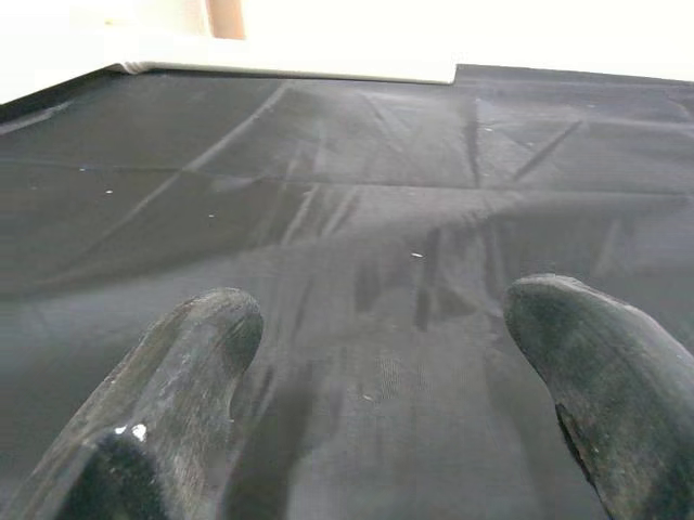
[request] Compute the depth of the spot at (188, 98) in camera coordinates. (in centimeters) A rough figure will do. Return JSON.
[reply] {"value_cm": 44}
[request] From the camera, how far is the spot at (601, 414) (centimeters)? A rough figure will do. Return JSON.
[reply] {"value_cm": 7}
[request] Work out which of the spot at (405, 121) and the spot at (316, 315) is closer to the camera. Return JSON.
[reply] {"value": "spot at (316, 315)"}
